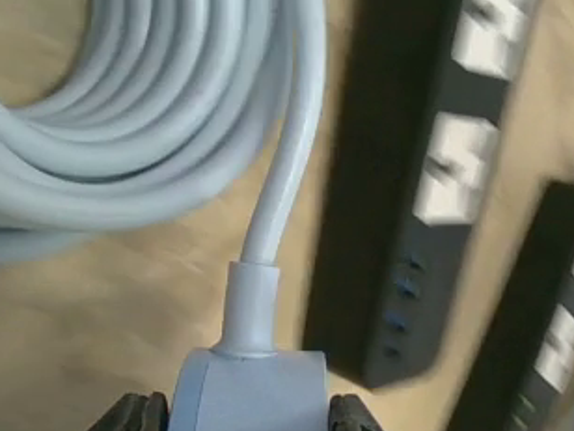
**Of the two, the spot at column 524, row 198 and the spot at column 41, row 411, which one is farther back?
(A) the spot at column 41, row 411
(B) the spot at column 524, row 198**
B

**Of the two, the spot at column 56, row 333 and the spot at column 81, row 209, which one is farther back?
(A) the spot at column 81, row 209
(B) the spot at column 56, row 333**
B

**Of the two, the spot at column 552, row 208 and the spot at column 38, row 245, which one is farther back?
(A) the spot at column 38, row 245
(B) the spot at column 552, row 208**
B

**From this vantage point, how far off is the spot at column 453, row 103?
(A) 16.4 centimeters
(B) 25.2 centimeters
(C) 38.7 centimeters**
B

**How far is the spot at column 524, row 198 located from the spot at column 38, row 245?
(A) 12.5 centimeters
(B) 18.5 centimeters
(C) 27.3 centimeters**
C

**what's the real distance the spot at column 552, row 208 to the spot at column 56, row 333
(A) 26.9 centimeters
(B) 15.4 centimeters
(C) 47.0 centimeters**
A

